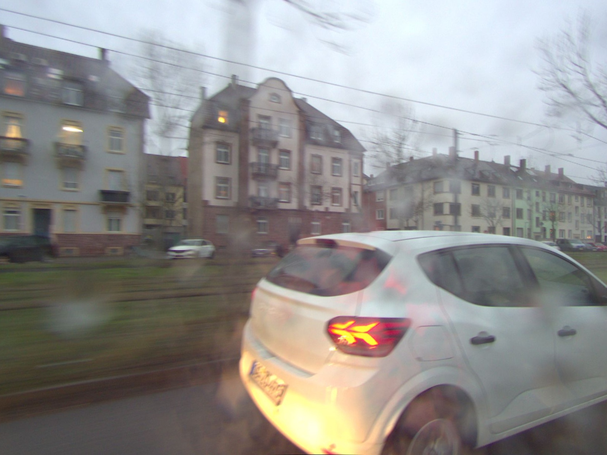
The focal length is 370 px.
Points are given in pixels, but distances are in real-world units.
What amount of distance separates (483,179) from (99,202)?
51614 mm

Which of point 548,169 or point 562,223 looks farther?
point 562,223

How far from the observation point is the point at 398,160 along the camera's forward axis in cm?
2153

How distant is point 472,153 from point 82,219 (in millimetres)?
57205

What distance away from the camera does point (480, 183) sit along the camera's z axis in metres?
56.7

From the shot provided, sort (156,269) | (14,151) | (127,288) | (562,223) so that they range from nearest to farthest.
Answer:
(127,288) → (156,269) → (14,151) → (562,223)

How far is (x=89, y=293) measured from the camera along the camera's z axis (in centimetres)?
850

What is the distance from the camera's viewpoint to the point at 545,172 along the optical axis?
27.5 meters

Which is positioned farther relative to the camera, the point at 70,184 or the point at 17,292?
the point at 70,184

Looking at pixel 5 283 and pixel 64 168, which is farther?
pixel 64 168

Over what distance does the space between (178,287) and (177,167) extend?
70526 millimetres

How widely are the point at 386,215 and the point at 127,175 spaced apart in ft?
140

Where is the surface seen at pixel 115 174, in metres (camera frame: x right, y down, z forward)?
(-16.43, -4.47, 33.59)

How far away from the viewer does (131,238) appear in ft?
111

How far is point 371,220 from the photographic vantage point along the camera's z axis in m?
67.5

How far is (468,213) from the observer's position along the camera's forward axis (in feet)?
181

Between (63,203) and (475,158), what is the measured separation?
58156mm

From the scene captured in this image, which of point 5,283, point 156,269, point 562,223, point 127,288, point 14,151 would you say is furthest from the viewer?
point 562,223

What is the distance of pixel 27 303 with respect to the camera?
291 inches

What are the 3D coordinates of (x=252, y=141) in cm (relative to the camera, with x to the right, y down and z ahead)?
(-73, -119, 541)

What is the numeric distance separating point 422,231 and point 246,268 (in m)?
57.6

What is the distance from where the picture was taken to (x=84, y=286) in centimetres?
966

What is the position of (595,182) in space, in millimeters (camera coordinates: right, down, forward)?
(27915, -4110, 34579)
